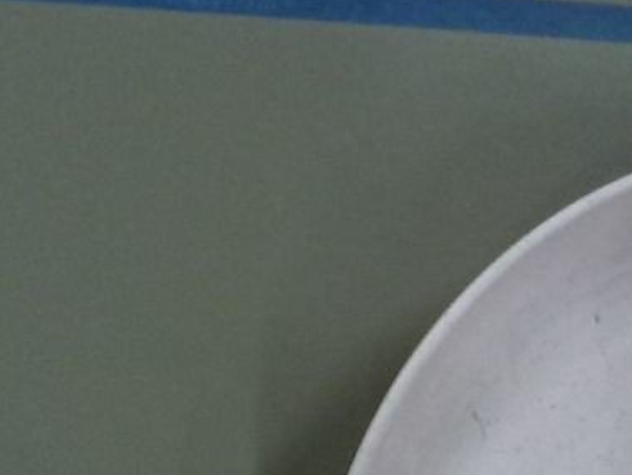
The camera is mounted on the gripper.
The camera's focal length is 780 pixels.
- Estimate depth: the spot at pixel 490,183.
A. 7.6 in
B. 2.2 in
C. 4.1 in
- A
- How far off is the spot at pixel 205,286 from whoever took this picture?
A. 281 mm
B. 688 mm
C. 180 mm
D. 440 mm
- C
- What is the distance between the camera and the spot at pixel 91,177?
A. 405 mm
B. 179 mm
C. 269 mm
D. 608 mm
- B
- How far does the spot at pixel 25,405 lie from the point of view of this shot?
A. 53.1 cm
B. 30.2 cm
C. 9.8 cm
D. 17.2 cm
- D
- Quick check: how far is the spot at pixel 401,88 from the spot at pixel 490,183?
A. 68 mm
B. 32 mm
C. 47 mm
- B
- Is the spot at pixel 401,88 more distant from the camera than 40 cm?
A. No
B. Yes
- A
